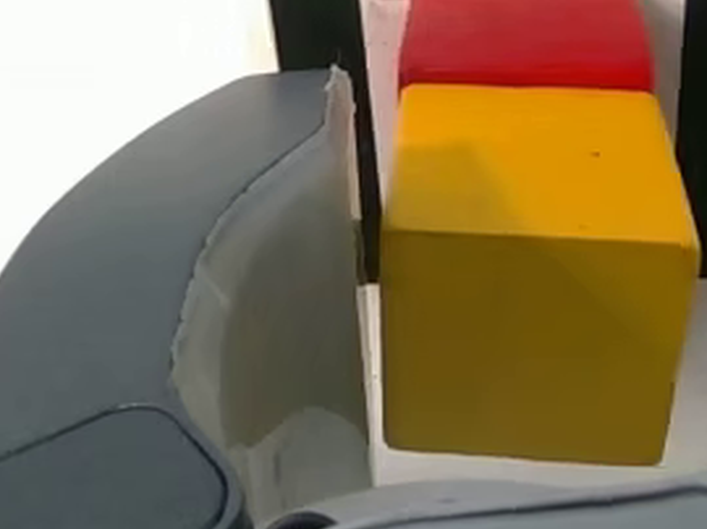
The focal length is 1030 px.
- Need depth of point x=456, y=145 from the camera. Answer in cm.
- That's 14.5 cm.
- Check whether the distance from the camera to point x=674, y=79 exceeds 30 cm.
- No.
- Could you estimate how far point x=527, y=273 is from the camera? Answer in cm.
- Around 13.0 cm.
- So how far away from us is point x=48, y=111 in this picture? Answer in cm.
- Somewhere near 21.8 cm.
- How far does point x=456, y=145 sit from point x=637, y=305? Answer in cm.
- That's roughly 3.4 cm.
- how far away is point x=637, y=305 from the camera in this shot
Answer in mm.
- 129 mm from the camera.
